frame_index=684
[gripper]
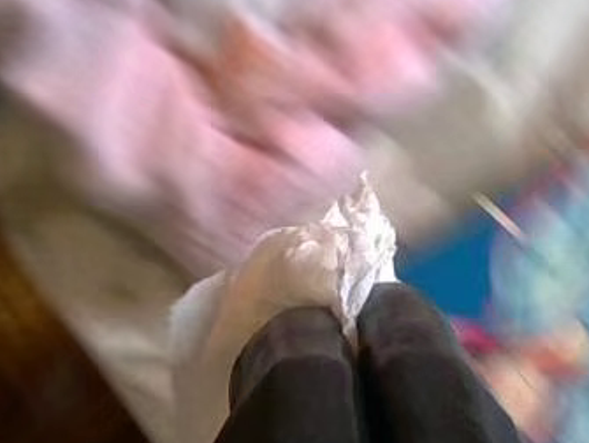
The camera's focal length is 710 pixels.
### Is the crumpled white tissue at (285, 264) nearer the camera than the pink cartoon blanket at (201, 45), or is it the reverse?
The crumpled white tissue.

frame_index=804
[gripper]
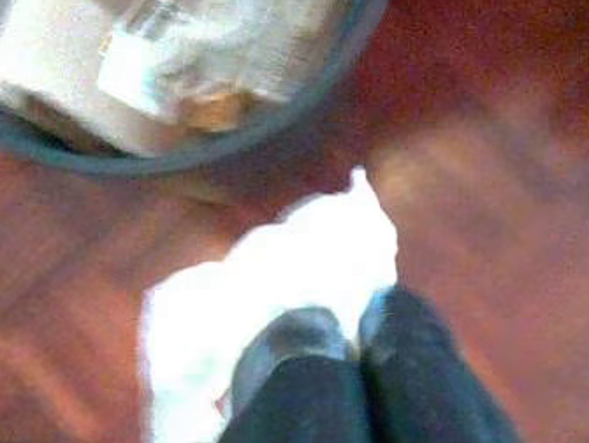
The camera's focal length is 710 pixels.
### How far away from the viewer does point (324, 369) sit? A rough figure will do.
7 centimeters.

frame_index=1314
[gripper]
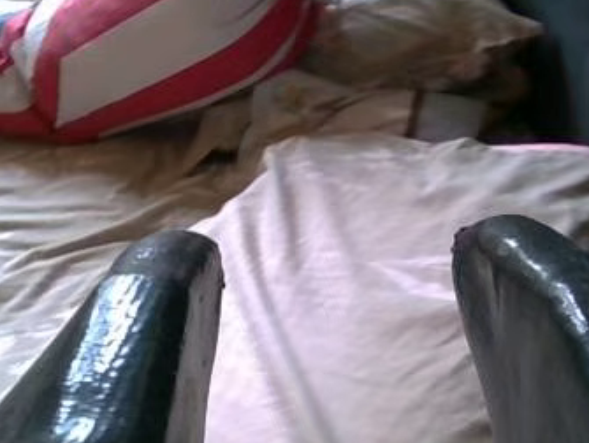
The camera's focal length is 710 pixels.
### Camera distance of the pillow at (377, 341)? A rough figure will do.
40 centimeters.

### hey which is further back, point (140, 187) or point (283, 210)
Point (140, 187).

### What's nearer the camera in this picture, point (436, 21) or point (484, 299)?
Point (484, 299).

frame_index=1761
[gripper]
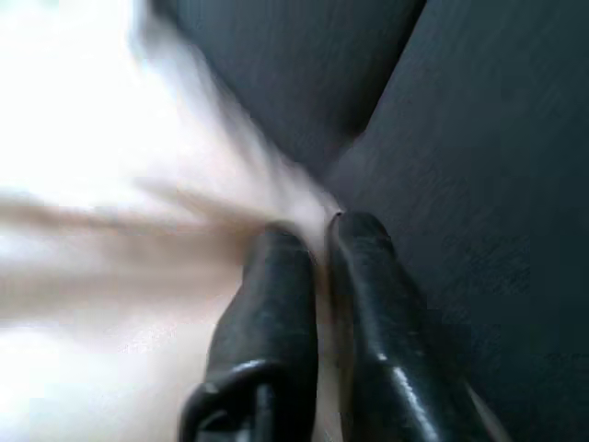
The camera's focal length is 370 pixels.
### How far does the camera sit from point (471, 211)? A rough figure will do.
13 centimeters.

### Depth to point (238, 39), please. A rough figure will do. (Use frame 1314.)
71 centimeters.

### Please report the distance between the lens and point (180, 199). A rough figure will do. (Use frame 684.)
16 centimeters.

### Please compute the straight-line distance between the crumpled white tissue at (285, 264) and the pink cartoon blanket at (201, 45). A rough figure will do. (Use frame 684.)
6 centimeters.

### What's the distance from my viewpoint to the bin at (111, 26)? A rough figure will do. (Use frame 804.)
50 centimeters.

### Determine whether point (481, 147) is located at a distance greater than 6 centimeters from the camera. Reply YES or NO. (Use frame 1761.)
YES.

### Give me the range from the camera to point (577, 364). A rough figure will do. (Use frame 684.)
15 centimeters.

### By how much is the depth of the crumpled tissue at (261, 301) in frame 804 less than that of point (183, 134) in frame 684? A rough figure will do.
6 centimeters.

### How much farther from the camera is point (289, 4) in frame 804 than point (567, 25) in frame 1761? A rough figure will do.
42 centimeters.

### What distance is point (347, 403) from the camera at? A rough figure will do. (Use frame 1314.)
36 centimeters.

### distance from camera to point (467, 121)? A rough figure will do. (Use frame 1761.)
13 centimeters.

